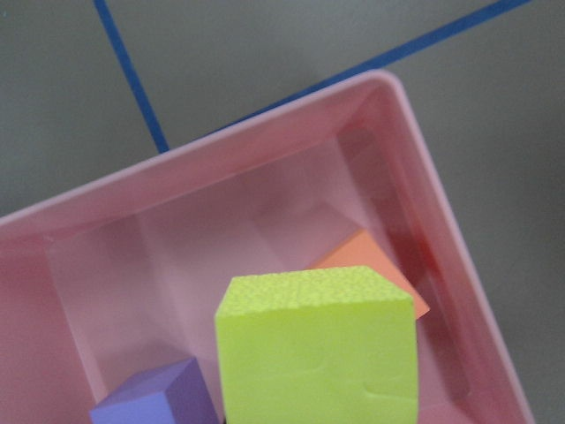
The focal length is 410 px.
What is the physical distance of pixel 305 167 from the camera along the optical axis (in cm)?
32.0

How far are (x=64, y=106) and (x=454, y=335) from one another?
0.372 m

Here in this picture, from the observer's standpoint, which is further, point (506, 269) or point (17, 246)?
point (17, 246)

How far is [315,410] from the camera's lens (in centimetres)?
8.7

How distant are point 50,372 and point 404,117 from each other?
327 mm

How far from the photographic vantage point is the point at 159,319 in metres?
0.342

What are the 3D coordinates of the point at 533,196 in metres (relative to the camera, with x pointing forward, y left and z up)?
(0.295, -0.182, 0.010)

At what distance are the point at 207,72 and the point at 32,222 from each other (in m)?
0.172

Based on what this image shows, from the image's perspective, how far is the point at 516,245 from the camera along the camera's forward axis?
0.976ft

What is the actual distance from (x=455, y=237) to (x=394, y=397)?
14.3 centimetres

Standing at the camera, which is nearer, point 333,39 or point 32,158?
point 333,39

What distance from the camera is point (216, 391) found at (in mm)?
334

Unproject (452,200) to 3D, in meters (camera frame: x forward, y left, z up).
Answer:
(0.304, -0.127, 0.008)

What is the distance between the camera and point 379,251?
0.824 ft

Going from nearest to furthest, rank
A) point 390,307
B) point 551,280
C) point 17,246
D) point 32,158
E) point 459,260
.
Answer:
point 390,307 → point 459,260 → point 551,280 → point 17,246 → point 32,158

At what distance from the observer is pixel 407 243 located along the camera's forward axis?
12.11 inches

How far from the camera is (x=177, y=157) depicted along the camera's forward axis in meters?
0.236

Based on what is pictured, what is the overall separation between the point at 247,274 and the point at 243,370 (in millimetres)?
242

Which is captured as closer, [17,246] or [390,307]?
[390,307]

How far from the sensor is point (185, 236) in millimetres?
337

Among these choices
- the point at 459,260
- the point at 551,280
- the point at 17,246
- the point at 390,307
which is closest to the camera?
the point at 390,307

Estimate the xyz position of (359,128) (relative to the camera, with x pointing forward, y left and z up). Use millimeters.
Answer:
(312, -59, 63)

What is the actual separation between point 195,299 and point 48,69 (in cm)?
24.1
